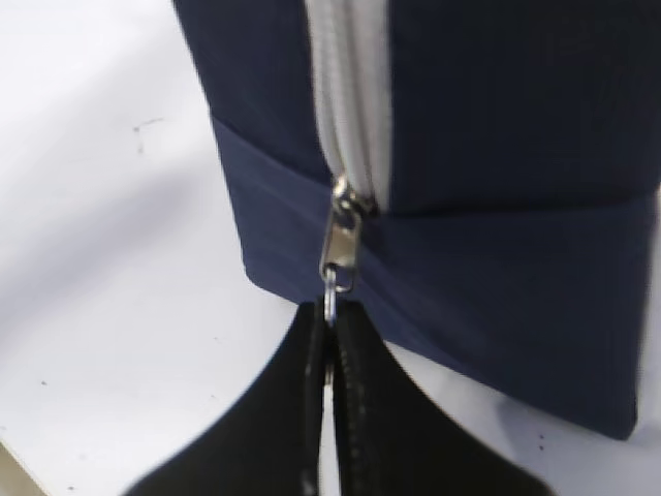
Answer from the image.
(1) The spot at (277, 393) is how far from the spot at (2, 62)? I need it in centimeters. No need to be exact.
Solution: 43 cm.
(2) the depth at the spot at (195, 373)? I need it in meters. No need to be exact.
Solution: 0.19 m.
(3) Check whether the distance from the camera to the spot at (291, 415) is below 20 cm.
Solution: Yes.
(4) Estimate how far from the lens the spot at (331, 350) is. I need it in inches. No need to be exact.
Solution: 4 in.
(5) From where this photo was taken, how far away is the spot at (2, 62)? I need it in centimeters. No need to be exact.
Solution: 39 cm.
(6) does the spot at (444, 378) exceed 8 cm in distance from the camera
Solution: Yes.
